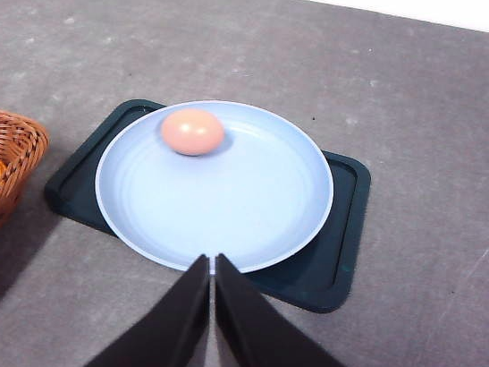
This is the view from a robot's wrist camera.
**Question:** What's the distance from my viewpoint to the plate?
A: 35 cm
B: 18 cm
C: 67 cm
D: 128 cm
**Answer:** A

**Question:** how wide the egg is?
A: 6 cm
B: 4 cm
**Answer:** A

**Question:** Depth reading at the black tray?
A: 54 cm
B: 96 cm
C: 31 cm
D: 170 cm
**Answer:** C

**Question:** How far does the egg lie from the point of view of this shot?
A: 19 cm
B: 36 cm
C: 68 cm
D: 127 cm
**Answer:** B

